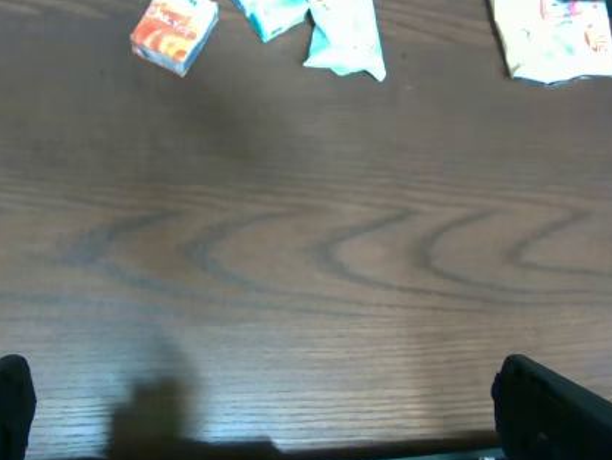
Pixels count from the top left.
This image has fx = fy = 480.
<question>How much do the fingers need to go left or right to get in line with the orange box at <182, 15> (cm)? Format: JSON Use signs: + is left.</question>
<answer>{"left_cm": 6.7}</answer>
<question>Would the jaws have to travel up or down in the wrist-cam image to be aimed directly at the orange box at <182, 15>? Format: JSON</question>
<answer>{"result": "up"}</answer>
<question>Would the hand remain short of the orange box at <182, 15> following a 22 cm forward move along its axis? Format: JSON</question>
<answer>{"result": true}</answer>
